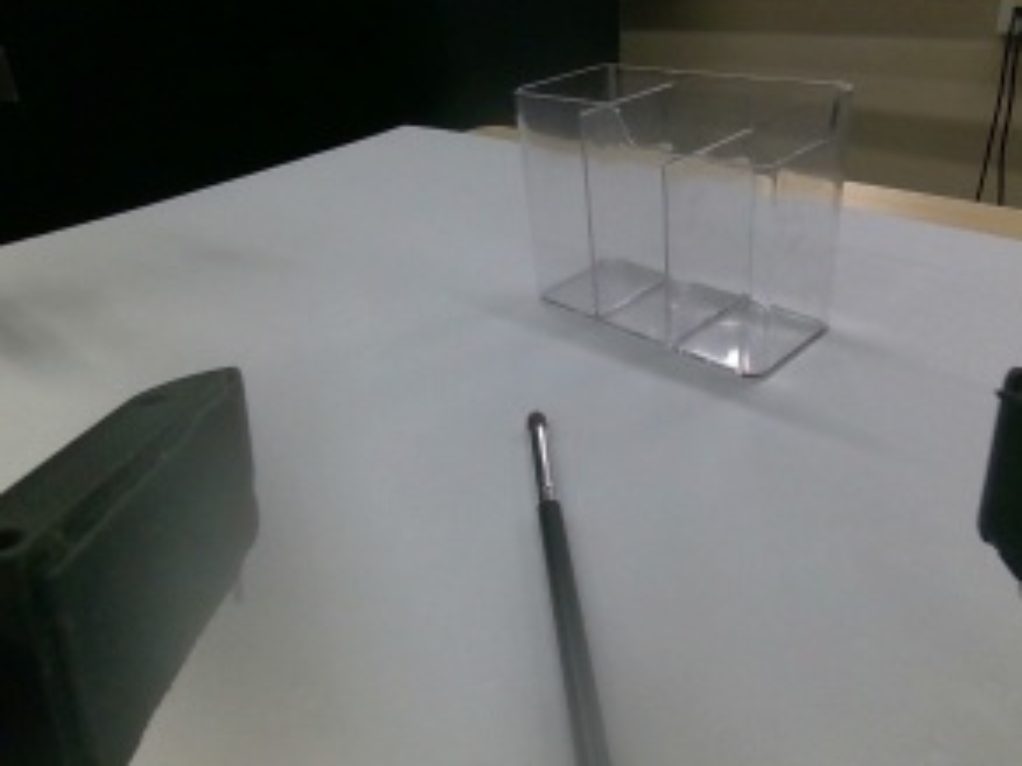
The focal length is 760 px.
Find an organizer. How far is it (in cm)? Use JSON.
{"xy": [680, 211], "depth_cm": 28.1}
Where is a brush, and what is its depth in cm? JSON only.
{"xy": [565, 578], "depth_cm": 21.0}
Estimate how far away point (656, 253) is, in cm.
30.0
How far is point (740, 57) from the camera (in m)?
1.61
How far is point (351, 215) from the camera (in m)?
0.51
